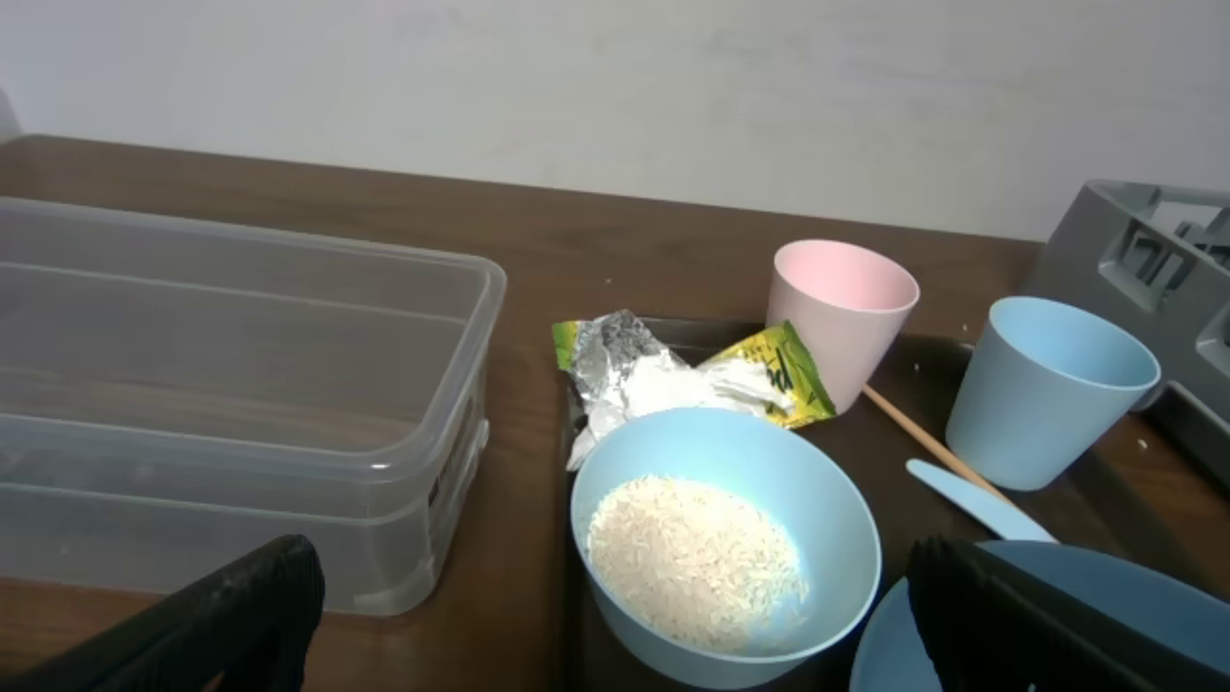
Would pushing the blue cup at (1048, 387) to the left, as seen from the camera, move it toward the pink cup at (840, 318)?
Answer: Yes.
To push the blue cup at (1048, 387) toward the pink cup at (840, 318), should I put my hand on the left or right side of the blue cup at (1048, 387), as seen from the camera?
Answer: Right.
